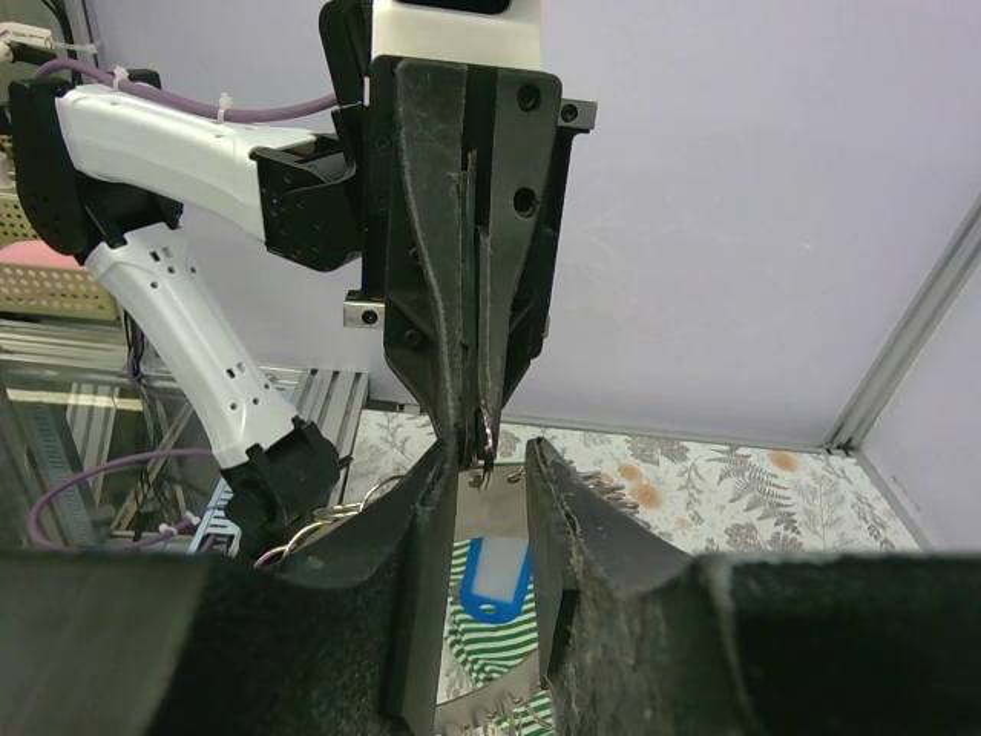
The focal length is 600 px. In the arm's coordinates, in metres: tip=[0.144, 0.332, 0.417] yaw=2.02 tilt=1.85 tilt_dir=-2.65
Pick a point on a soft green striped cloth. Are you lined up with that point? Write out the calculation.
Soft green striped cloth: at (488, 650)
Spot straight below the gripper: below the picture
Offset right in the picture ≈ 0.051 m
Offset up in the picture ≈ 0.187 m
Picture right, in the arm's axes = (cos(yaw), sin(yaw)) = (cos(2.02), sin(2.02)) = (-0.434, 0.901)
Picture up, in the arm's axes = (-sin(yaw), cos(yaw)) = (-0.901, -0.434)
Move = offset right × picture right + offset up × picture up = 0.051 × (-0.434, 0.901) + 0.187 × (-0.901, -0.434) = (-0.191, -0.035) m
Target = tip + move = (0.144, 0.332) + (-0.191, -0.035) = (-0.047, 0.297) m
Length of the move = √((-0.191)² + (-0.035)²) = 0.194 m
Lined up (within 0.02 m)? 0.194 ≥ 0.02, so no
